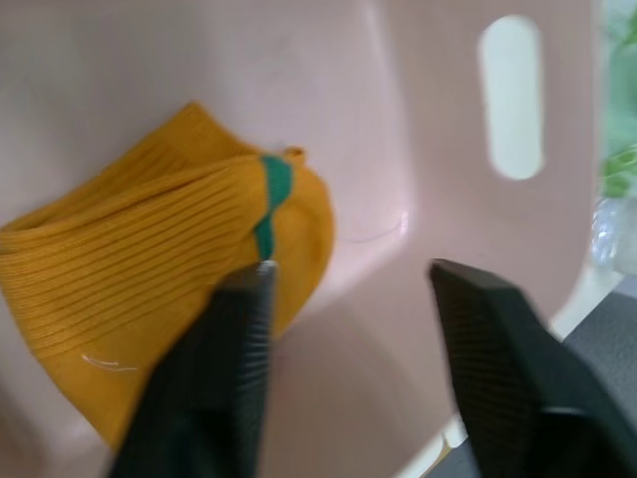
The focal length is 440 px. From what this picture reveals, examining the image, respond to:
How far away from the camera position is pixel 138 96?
15.2 centimetres

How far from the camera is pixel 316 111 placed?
198mm

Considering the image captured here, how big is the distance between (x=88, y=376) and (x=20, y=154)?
7.2 centimetres

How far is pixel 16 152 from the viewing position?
0.443 feet

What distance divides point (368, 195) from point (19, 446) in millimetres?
174

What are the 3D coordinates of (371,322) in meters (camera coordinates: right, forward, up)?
(0.023, 0.197, -0.037)

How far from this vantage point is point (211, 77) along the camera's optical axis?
165 mm

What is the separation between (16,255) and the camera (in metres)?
0.119

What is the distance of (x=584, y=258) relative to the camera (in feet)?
0.581

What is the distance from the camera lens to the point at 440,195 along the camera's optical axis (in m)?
0.229

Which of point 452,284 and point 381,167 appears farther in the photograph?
point 381,167

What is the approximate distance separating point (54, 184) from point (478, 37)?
0.560ft

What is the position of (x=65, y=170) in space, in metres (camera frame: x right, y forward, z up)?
(-0.084, 0.145, 0.023)

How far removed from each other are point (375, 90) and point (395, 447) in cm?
15.7

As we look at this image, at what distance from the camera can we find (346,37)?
0.642 feet

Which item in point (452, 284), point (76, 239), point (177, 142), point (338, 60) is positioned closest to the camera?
point (452, 284)

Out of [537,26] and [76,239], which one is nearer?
[76,239]

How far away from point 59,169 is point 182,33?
6.3cm

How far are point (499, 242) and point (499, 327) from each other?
0.151 metres

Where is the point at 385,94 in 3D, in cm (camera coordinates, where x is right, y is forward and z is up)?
(3.3, 21.9, 7.2)

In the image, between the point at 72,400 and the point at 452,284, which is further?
the point at 72,400

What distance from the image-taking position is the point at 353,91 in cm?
20.7

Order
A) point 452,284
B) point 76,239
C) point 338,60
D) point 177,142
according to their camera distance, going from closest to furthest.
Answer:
point 452,284 → point 76,239 → point 177,142 → point 338,60
